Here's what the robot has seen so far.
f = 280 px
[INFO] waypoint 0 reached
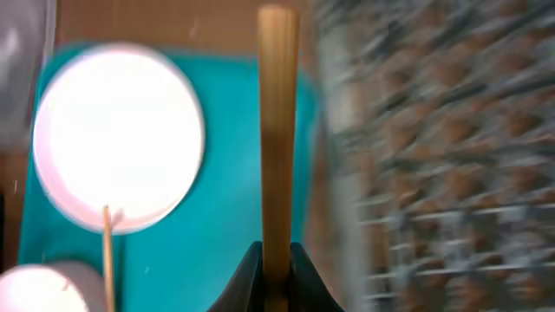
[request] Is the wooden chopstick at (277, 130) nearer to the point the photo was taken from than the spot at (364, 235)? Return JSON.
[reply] {"estimate": true}
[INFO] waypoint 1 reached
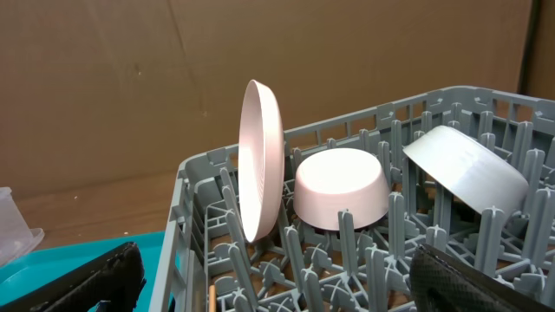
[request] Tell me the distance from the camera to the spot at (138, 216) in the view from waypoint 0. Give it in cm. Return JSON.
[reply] {"estimate_cm": 29.9}
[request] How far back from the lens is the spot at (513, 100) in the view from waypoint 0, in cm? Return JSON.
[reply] {"estimate_cm": 25.9}
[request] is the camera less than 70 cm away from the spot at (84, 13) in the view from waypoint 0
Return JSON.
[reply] {"estimate": true}
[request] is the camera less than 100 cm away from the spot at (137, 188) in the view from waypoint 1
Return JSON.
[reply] {"estimate": true}
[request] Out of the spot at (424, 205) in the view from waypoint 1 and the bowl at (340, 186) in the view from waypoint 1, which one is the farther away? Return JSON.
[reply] {"estimate": "spot at (424, 205) in the view from waypoint 1"}
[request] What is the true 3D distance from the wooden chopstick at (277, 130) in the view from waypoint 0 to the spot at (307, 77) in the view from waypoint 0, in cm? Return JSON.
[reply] {"estimate_cm": 23.1}
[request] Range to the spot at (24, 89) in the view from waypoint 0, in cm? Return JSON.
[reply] {"estimate_cm": 31.3}
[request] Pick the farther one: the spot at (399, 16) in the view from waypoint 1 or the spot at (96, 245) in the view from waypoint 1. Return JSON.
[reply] {"estimate": "spot at (399, 16) in the view from waypoint 1"}
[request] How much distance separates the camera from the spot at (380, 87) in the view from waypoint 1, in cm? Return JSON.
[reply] {"estimate_cm": 57.4}
